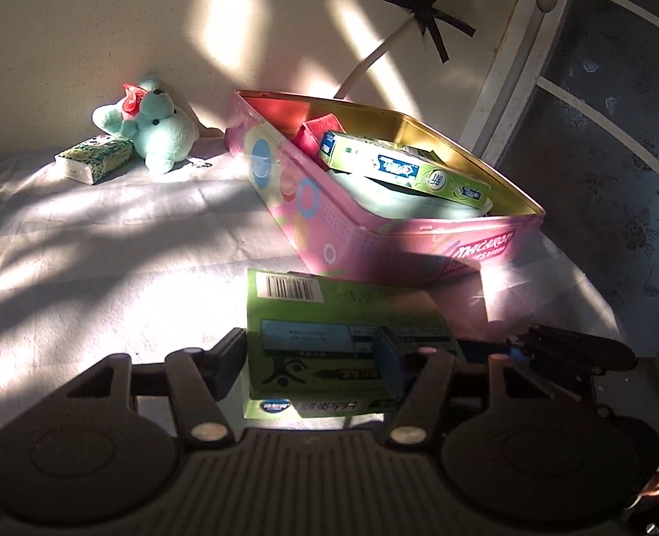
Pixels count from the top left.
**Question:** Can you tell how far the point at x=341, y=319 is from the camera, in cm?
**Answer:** I'd estimate 16.5 centimeters.

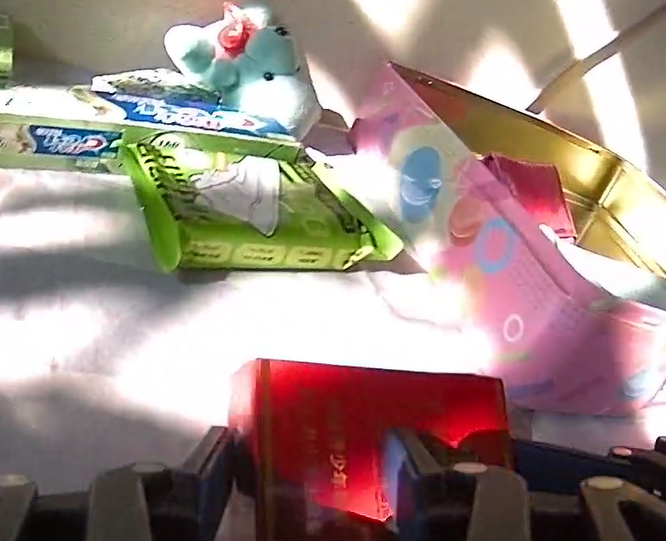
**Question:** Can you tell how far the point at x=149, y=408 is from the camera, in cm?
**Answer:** I'd estimate 19.8 centimeters.

